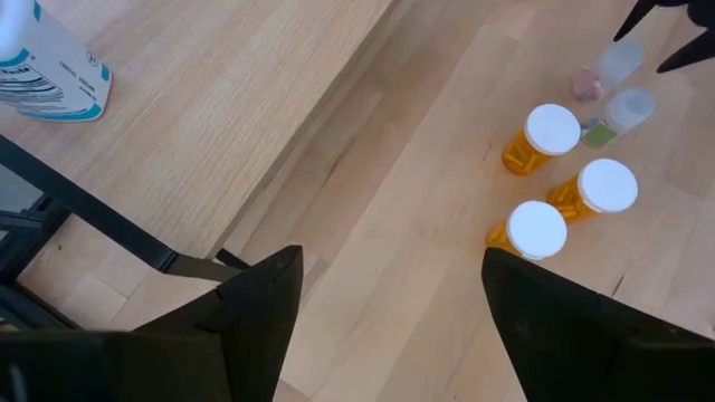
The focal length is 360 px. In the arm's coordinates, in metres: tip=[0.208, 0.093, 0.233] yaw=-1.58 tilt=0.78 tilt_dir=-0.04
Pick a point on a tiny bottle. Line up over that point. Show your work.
Tiny bottle: pixel (631, 105)
Going straight down, the gripper lands at: (367, 336)
Error right in the picture ≈ 0.229 m
Error up in the picture ≈ 0.180 m
Picture right, in the arm's axes = (cos(yaw), sin(yaw)) = (cos(-1.58), sin(-1.58)) = (-0.009, -1.000)
Picture up, in the arm's axes = (-sin(yaw), cos(yaw)) = (1.000, -0.009)
Move = error right × picture right + error up × picture up = 0.229 × (-0.009, -1.000) + 0.180 × (1.000, -0.009) = (0.178, -0.231) m
Goal = tip + move = (0.208, 0.093) + (0.178, -0.231) = (0.386, -0.138) m
Length of the move = √(0.178² + (-0.231)²) = 0.292 m
Already lined up (within 0.02 m)? 0.292 ≥ 0.02, so no
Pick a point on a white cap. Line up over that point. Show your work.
White cap: pixel (534, 222)
Going straight down, the gripper lands at: (367, 336)
Error right in the picture ≈ 0.125 m
Error up in the picture ≈ 0.074 m
Picture right, in the arm's axes = (cos(yaw), sin(yaw)) = (cos(-1.58), sin(-1.58)) = (-0.009, -1.000)
Picture up, in the arm's axes = (-sin(yaw), cos(yaw)) = (1.000, -0.009)
Move = error right × picture right + error up × picture up = 0.125 × (-0.009, -1.000) + 0.074 × (1.000, -0.009) = (0.073, -0.126) m
Goal = tip + move = (0.208, 0.093) + (0.073, -0.126) = (0.281, -0.033) m
Length of the move = √(0.073² + (-0.126)²) = 0.146 m
Already lined up (within 0.02 m)? 0.146 ≥ 0.02, so no
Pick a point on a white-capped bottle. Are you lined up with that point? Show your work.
White-capped bottle: pixel (56, 79)
Going straight down, the gripper lands at: (367, 336)
Error right in the picture ≈ -0.157 m
Error up in the picture ≈ 0.102 m
Picture right, in the arm's axes = (cos(yaw), sin(yaw)) = (cos(-1.58), sin(-1.58)) = (-0.009, -1.000)
Picture up, in the arm's axes = (-sin(yaw), cos(yaw)) = (1.000, -0.009)
Move = error right × picture right + error up × picture up = -0.157 × (-0.009, -1.000) + 0.102 × (1.000, -0.009) = (0.103, 0.156) m
Goal = tip + move = (0.208, 0.093) + (0.103, 0.156) = (0.311, 0.249) m
Length of the move = √(0.103² + 0.156²) = 0.187 m
Lined up (within 0.02 m)? 0.187 ≥ 0.02, so no
